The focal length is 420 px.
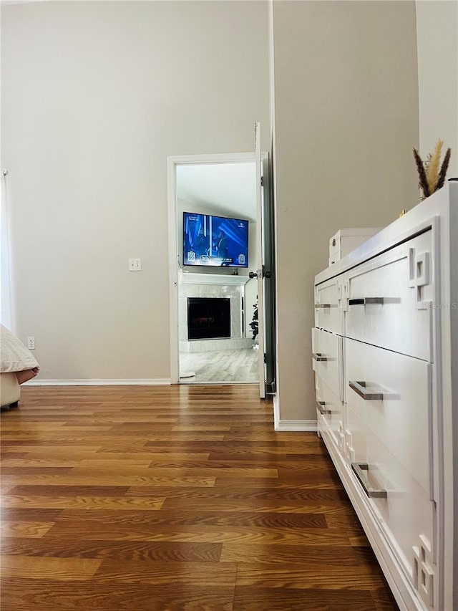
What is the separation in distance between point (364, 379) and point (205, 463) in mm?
961

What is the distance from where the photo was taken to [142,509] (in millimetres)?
1336

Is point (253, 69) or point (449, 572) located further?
point (253, 69)

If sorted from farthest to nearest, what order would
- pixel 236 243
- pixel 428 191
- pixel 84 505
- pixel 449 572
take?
pixel 236 243, pixel 84 505, pixel 428 191, pixel 449 572

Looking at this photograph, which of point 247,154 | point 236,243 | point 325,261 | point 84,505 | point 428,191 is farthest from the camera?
point 236,243

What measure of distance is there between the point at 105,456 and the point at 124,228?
244cm

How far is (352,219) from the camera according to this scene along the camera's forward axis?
6.88 ft

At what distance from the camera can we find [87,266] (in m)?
3.87

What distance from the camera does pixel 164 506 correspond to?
135cm

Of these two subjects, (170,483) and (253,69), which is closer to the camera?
(170,483)

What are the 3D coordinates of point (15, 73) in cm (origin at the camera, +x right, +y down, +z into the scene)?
(-203, -220, 395)

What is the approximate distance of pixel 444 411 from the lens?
59 cm

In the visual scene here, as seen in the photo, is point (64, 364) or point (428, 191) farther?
point (64, 364)

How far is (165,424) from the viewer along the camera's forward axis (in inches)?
93.6

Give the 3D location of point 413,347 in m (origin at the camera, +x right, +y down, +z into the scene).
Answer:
(0.30, 0.07, 0.68)

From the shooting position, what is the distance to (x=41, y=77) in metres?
3.92

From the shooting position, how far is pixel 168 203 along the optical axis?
12.4 feet

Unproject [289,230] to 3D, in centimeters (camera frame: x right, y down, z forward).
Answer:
(31, -39, 214)

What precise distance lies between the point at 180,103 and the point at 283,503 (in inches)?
138

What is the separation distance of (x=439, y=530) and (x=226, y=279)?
6683 millimetres

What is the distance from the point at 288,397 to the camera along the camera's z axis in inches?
85.3

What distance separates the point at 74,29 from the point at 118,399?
11.2 ft

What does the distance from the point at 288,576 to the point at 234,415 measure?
1589mm
